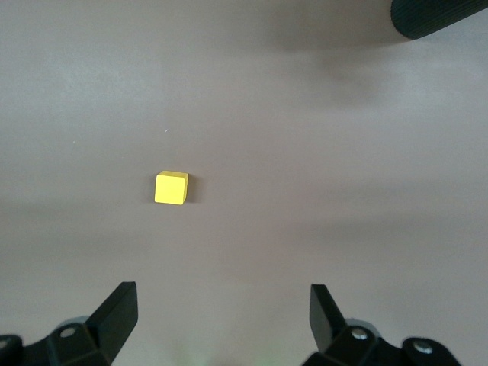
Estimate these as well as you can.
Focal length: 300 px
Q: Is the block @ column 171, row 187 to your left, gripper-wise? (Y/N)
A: Y
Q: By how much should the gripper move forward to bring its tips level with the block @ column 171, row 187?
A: 359 mm
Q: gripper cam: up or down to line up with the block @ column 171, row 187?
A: Up
